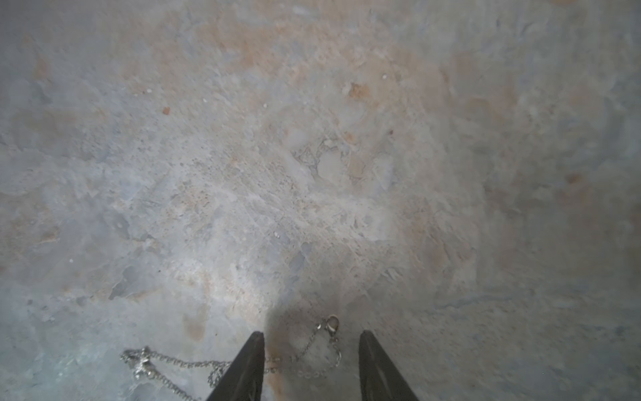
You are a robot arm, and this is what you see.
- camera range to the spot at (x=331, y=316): 102 millimeters
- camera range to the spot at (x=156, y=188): 109 millimeters
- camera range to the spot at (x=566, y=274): 95 millimeters
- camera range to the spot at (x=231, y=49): 106 millimeters
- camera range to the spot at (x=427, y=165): 99 millimeters
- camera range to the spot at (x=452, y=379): 98 millimeters
